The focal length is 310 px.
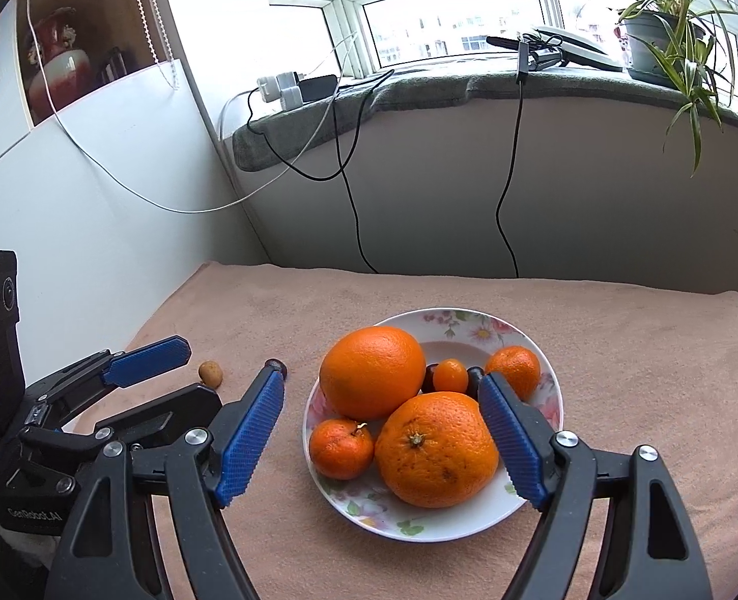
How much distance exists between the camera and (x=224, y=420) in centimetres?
8.1

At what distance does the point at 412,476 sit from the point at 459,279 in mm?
226

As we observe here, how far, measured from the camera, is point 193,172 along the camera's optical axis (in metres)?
0.478

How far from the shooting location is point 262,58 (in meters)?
0.537

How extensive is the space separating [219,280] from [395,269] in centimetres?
29.6

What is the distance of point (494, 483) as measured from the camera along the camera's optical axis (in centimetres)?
15.6

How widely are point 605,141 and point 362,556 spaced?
1.554ft

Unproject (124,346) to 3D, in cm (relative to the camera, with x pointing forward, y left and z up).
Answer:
(39.0, 39.6, -7.8)

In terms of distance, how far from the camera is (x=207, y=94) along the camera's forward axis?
446 mm

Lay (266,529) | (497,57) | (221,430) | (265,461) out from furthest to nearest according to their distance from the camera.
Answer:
(497,57), (265,461), (266,529), (221,430)

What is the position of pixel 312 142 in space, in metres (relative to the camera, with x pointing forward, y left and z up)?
(0.426, 0.086, 0.236)

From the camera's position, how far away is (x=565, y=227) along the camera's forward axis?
360mm

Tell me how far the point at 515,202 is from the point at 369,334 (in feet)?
0.979

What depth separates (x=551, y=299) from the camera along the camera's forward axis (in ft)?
0.871

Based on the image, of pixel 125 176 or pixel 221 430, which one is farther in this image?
pixel 125 176

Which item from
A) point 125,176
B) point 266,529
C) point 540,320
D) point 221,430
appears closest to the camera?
point 221,430

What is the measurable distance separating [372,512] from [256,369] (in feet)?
0.650

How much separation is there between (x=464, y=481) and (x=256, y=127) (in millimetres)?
550

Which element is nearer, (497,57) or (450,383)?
(450,383)

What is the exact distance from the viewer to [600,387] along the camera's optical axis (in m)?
0.188

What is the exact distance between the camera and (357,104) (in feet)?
1.192

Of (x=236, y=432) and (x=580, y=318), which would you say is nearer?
(x=236, y=432)

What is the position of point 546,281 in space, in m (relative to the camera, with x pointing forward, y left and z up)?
(0.282, -0.180, 0.018)
